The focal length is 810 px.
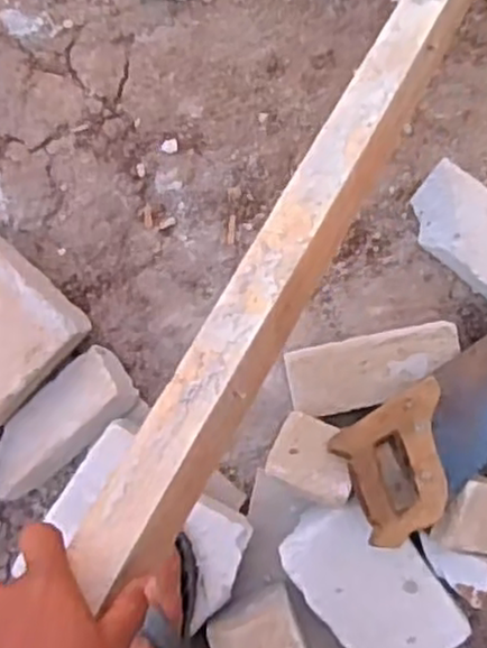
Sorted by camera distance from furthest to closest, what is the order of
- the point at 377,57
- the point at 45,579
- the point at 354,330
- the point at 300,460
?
the point at 354,330, the point at 300,460, the point at 377,57, the point at 45,579

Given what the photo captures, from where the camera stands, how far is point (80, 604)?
1.433 feet

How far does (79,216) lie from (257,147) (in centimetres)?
23.4

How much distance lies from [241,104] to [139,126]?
0.428 ft

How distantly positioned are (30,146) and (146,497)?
0.628 metres

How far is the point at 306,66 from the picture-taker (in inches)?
39.86

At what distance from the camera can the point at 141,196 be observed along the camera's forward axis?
99.0 cm

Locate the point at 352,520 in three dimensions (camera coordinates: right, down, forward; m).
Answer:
(0.120, 0.214, 0.894)

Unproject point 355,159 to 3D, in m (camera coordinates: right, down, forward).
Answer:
(0.080, -0.118, 0.569)

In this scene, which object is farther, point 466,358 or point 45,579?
point 466,358

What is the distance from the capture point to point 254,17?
1.026 metres

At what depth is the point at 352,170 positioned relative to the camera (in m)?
0.573

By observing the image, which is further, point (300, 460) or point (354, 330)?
point (354, 330)

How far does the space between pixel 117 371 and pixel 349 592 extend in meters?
0.357

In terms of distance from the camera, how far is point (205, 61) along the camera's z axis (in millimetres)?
1008

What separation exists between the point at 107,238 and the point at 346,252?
293 mm

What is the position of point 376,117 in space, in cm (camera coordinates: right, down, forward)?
(9.8, -15.3, 58.3)

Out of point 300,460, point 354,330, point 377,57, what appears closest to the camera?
point 377,57

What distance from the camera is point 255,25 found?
102.5 centimetres

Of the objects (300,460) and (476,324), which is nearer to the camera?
(300,460)

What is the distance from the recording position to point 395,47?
0.616 metres

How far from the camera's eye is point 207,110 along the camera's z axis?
100.0 cm

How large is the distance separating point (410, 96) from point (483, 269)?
0.337 metres
